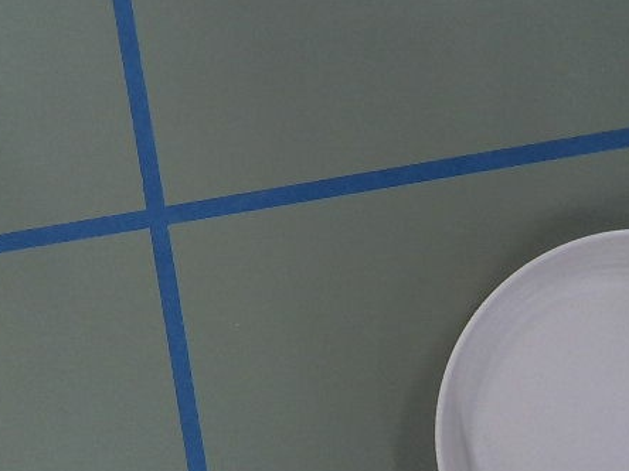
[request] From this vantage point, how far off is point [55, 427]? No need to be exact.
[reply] 35 cm
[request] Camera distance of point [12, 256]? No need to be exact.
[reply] 35 cm
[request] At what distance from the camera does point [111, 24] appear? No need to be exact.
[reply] 36 cm
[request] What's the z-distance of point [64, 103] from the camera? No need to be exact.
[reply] 35 cm
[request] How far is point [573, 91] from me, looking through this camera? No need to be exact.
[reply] 35 cm
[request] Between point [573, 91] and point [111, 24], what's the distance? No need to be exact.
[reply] 25 cm
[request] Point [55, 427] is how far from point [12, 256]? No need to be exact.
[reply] 10 cm
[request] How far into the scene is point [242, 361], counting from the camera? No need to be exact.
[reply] 35 cm
